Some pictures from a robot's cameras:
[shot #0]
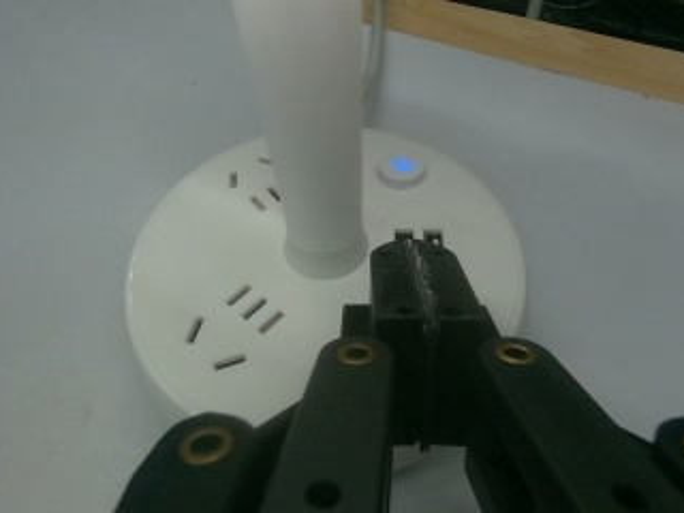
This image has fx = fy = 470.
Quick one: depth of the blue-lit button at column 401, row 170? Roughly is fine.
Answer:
Around 6 inches
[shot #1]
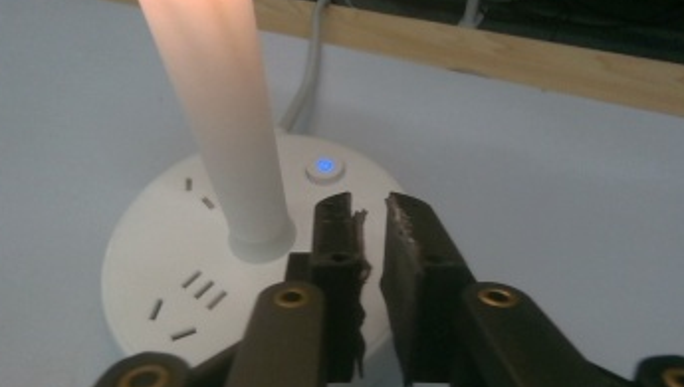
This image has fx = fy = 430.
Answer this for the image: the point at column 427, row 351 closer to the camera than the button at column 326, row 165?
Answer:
Yes
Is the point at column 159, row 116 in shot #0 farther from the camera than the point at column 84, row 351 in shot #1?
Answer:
Yes
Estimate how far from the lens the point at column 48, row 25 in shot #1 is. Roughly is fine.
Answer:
Around 13 inches
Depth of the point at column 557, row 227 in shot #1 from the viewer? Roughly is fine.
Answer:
Around 8 inches
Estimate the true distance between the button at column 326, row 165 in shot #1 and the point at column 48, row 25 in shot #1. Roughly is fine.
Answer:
Around 12 inches
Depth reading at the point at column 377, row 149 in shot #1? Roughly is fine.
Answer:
Around 9 inches
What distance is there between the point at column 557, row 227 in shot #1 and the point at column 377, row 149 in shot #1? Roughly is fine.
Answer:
Around 4 inches
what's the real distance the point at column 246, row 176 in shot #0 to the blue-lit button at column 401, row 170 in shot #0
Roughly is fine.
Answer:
Around 2 inches
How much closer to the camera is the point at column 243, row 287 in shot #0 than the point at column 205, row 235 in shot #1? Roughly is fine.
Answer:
1 inch
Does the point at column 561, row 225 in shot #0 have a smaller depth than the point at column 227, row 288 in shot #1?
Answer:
No
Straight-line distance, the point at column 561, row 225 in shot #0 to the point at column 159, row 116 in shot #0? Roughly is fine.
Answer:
Around 7 inches
